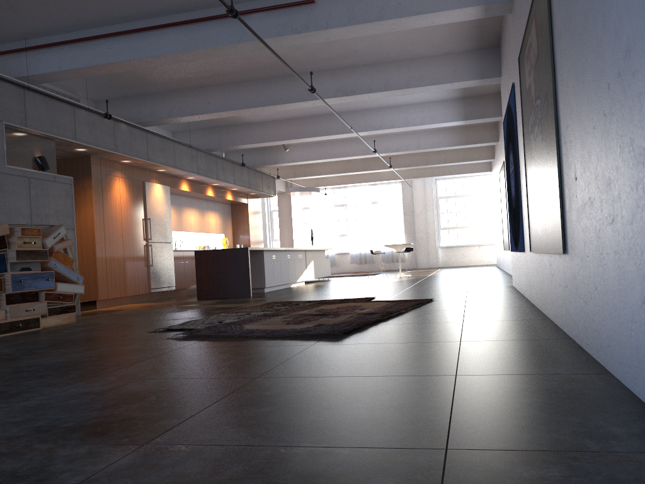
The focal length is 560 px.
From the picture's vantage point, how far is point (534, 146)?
17.0ft

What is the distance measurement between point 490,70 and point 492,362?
7.26 m

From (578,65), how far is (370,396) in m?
2.12

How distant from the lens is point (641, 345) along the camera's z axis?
221 cm

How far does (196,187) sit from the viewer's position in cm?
1362

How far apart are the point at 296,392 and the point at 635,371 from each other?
4.97 ft

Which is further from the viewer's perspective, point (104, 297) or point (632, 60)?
point (104, 297)

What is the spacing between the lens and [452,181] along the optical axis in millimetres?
23703

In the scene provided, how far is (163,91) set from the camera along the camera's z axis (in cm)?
1046

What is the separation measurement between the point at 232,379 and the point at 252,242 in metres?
14.0

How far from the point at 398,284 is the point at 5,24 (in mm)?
8167

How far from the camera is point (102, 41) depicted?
7.57 metres

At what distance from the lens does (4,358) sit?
14.8ft

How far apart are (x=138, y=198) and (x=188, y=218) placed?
3072mm

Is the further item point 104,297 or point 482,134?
point 482,134

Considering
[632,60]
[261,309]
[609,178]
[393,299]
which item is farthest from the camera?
[393,299]

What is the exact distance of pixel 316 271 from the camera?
624 inches

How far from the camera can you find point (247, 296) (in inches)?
426

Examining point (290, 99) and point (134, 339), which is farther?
point (290, 99)

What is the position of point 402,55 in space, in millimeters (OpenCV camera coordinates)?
(942, -3326, 9325)

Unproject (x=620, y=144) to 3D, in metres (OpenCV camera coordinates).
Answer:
(1.15, -0.46, 2.33)

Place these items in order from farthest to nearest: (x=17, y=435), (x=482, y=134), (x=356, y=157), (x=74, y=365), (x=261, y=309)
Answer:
1. (x=356, y=157)
2. (x=482, y=134)
3. (x=261, y=309)
4. (x=74, y=365)
5. (x=17, y=435)

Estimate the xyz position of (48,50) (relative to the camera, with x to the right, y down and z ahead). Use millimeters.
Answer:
(-4141, -2838, 7760)
